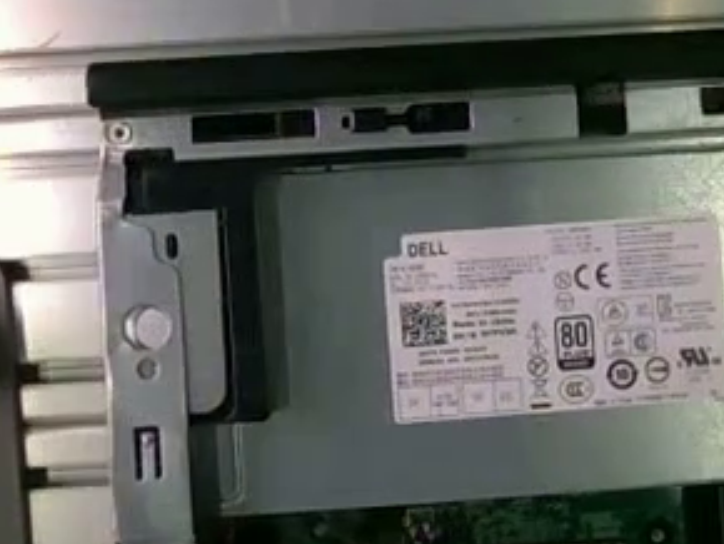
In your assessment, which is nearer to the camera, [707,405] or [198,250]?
[198,250]

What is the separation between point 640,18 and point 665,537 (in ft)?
0.647

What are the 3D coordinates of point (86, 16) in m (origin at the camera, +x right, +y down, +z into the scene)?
(-0.106, -0.098, 0.371)

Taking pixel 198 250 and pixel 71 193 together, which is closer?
pixel 198 250

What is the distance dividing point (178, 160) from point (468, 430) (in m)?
0.088

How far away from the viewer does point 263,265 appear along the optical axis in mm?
221

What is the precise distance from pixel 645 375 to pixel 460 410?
0.043 meters

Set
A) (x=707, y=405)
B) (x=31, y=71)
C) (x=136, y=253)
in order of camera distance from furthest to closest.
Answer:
1. (x=31, y=71)
2. (x=707, y=405)
3. (x=136, y=253)

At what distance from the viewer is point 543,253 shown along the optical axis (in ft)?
0.742

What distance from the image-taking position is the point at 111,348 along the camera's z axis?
20.9 cm

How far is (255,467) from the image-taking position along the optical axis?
8.84 inches

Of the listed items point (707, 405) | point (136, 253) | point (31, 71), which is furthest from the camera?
point (31, 71)

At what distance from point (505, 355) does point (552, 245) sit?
2.7 cm

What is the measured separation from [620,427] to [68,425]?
0.227 m

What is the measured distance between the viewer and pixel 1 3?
36.9 cm

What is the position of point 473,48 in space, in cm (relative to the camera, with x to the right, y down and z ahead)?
(2.4, -4.9, 21.4)

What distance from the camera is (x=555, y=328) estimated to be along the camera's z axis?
227mm

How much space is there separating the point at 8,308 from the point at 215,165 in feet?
0.634

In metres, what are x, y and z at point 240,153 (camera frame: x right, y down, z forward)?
(-0.026, -0.026, 0.212)

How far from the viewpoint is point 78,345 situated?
0.377m

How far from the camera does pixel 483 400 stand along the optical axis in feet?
0.746

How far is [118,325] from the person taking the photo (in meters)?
0.208

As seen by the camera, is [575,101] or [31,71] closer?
[575,101]
